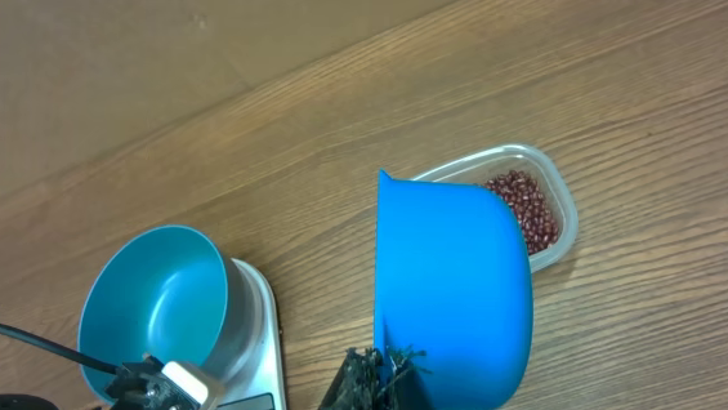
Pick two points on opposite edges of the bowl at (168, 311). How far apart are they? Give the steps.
Actual size ~ 16.6 cm
Edges: (92, 286), (253, 310)
Apparent size = sqrt((253 - 92)**2 + (310 - 286)**2) = 163 px
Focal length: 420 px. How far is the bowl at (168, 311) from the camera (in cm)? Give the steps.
Depth = focal length * actual size / apparent size = 420 * 16.6 / 163 = 42.8 cm
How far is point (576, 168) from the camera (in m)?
0.43
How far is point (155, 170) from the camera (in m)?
0.60
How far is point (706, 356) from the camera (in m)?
0.34
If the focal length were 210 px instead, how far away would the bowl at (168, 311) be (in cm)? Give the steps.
Depth = focal length * actual size / apparent size = 210 * 16.6 / 163 = 21.4 cm
